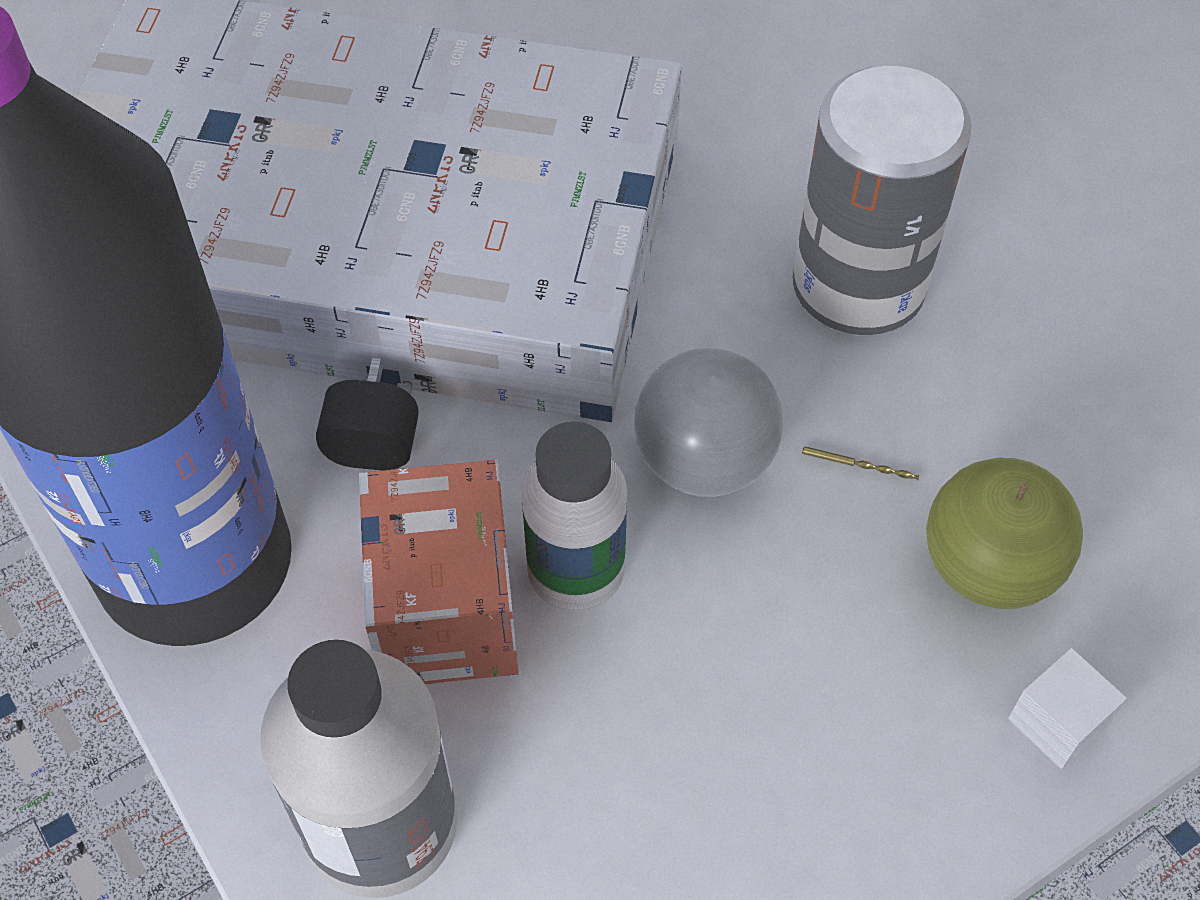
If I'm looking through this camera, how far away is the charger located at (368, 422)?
It's about 0.716m away.
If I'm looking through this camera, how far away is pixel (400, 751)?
It's about 0.558m away.
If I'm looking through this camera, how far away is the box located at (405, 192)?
It's about 0.761m away.
